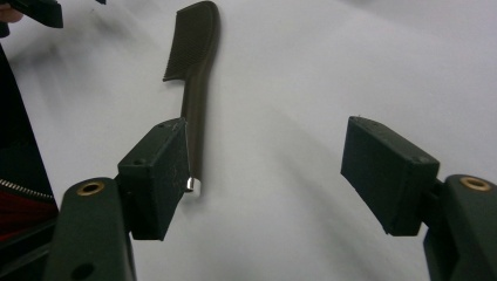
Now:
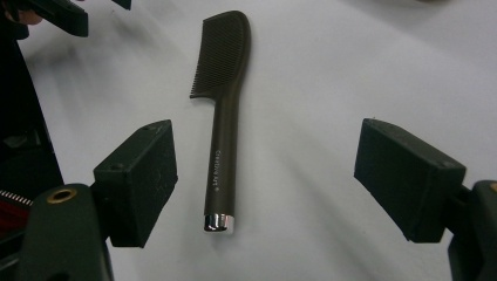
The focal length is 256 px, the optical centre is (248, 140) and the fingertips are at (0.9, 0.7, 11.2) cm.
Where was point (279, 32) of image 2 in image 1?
[246, 17]
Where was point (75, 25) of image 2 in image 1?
[50, 16]
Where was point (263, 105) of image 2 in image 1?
[230, 83]
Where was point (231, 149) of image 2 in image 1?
[199, 121]
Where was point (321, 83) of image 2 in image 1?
[284, 59]
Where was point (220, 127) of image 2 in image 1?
[188, 102]
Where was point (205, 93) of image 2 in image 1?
[176, 75]
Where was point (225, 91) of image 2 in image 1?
[194, 72]
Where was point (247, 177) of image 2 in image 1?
[215, 147]
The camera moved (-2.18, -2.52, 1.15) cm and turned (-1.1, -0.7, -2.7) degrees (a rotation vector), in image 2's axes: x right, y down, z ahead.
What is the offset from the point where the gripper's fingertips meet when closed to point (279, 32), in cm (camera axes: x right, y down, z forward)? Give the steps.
In image 1: (246, 17)
Lens distortion: small
Without the rotation = (246, 17) rotated by (1.1, 0.7, 2.7) degrees = (255, 11)
Disparity in x = 255 - 279 = -24 px
Pixels from centre = 255 - 248 = 7 px
Depth = (focal length × move right - pixels from centre × move ahead) / disparity = (256 × (-2.18) - 7 × 1.15) / (-24) = (-558.08 - 8.05) / (-24) = -566.13 / (-24) = 23.6 cm
Right of the camera = (x - centre x) × depth / focal length = (279 - 248) × 23.6 / 256 = 2.9 cm
Down from the camera = (y - centre y) × depth / focal length = (32 - 140) × 23.6 / 256 = -10.0 cm
From the fingertips = (right, down, depth) - fingertips = (2.9, -10.0, 23.6) - (0.9, 0.7, 11.2) = (2.0, -10.7, 12.4) cm
Between the fingers? no
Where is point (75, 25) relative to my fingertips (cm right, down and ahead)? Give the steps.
In image 1: (50, 16)
Lens distortion: small
Without the rotation = (50, 16) rotated by (1.1, 0.7, 2.7) degrees = (59, 2)
Disparity in y = 2 - 25 = -23 px
Pixels from centre = 2 - 140 = -138 px
Depth = (focal length × move down - pixels from centre × move ahead) / disparity = (256 × (-2.52) - (-138) × 1.15) / (-23) = (-645.12 - (-158.7)) / (-23) = -486.42 / (-23) = 21.1 cm
Right of the camera ≈ -14.4 cm
Down from the camera ≈ -9.6 cm
From the fingertips = (right, down, depth) - fingertips = (-14.4, -9.6, 21.1) - (0.9, 0.7, 11.2) = (-15.3, -10.3, 9.9) cm
Between the fingers? no
